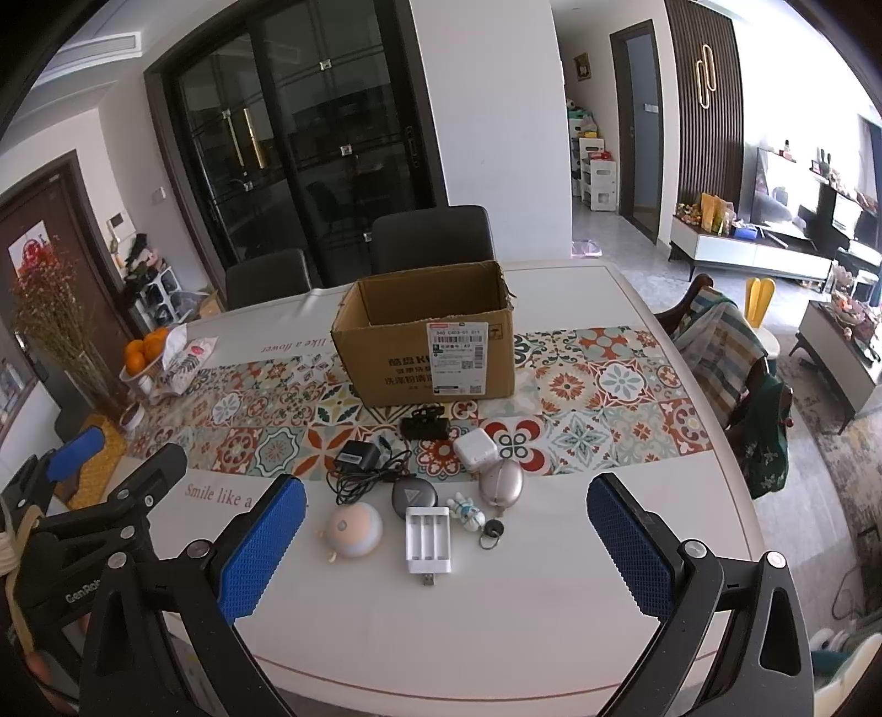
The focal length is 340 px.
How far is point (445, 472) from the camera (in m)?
0.424
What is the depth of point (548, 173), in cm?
132.7
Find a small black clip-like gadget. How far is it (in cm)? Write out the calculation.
Location: (425, 425)
Edge pixels: (398, 427), (449, 420)
Size in pixels = √((449 − 398)² + (427 − 420)²) = 51 px
Real size ≈ 7.1 cm
Distance = focal length × real size / size in pixels = 340 × 7.1 / 51 = 47.3 cm
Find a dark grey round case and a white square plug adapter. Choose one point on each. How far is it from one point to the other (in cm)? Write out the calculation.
Dark grey round case: at (415, 498), depth ≈ 37.3 cm
White square plug adapter: at (476, 447), depth ≈ 41.0 cm
Gap across the image ≈ 8.9 cm
Depth gap = 41.0 − 37.3 = 3.7 cm
Straight-line distance = √(gap across the image² + depth gap²) = √(8.9² + 3.7²) = 9.6 cm
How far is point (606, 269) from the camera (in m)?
0.738
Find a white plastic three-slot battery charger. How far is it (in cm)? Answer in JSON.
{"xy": [428, 541], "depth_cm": 34.1}
